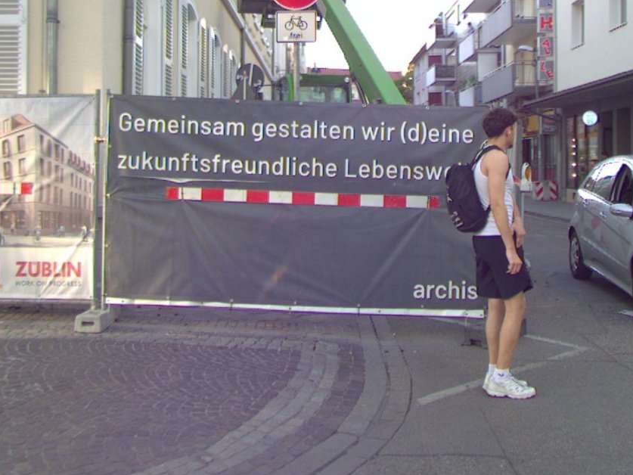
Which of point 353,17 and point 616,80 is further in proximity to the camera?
point 616,80

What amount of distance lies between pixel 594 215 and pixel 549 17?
73.9 feet

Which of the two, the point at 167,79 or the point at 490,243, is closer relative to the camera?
the point at 490,243

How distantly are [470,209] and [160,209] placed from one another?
289 cm

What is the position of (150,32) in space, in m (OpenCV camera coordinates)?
(-2.18, -2.58, 9.64)

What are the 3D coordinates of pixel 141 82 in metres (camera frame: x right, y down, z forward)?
(-2.30, -1.95, 9.67)

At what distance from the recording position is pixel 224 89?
15.5 metres

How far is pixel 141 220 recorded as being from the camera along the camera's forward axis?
662 cm

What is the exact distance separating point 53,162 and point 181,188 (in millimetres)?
1181

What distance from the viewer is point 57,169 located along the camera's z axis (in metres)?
6.69

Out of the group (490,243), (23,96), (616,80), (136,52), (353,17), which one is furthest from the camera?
(616,80)

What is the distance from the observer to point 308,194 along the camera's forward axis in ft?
21.4

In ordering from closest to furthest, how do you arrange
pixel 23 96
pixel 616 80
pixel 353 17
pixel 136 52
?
pixel 23 96
pixel 136 52
pixel 353 17
pixel 616 80

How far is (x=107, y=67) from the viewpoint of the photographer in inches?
285

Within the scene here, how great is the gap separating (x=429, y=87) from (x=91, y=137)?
202ft

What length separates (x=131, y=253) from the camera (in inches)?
261

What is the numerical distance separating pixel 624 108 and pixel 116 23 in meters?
20.0

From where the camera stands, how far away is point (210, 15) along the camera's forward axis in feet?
45.5

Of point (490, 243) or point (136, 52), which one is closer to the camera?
point (490, 243)

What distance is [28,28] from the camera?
709 cm

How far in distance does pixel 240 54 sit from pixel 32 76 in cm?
1195

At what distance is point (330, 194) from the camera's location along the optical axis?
6.52 meters

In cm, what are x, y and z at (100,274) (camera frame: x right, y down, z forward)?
(-199, 31, 698)
